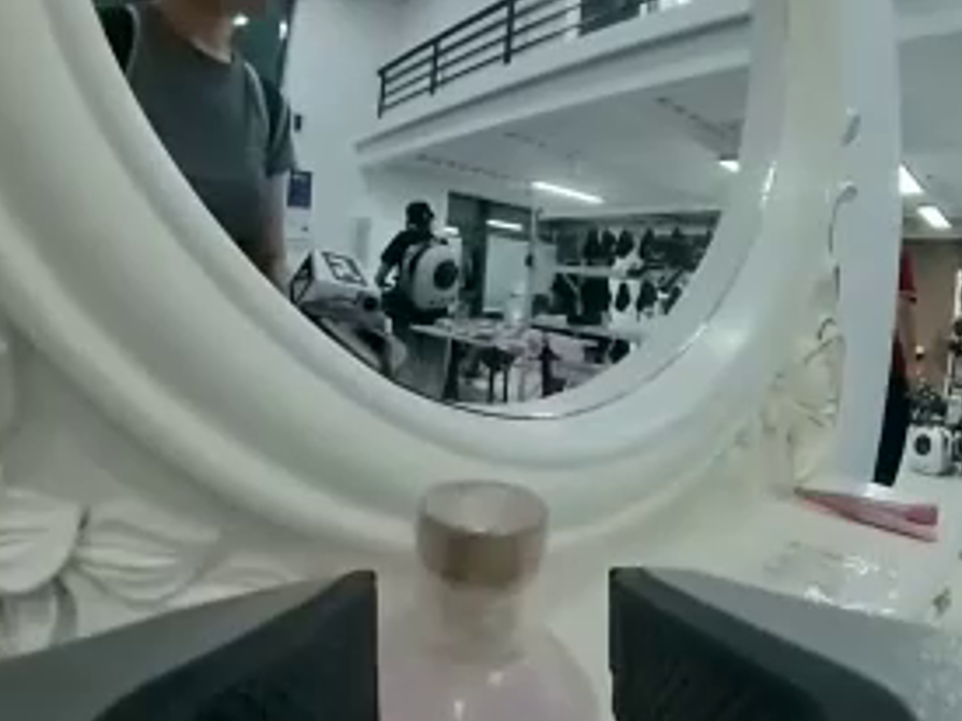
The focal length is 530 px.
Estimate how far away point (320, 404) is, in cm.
13.0
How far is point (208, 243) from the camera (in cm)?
11.2
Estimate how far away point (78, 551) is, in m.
0.11
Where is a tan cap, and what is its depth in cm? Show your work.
Pixel: (477, 530)
Edge pixels: (416, 526), (545, 540)
Apparent size = √((545 − 416)² + (540 − 526)²) = 130 px
Physical size ≈ 2.8 cm
Depth = focal length × physical size ÷ apparent size = 530 × 2.8 ÷ 130 = 11.4 cm
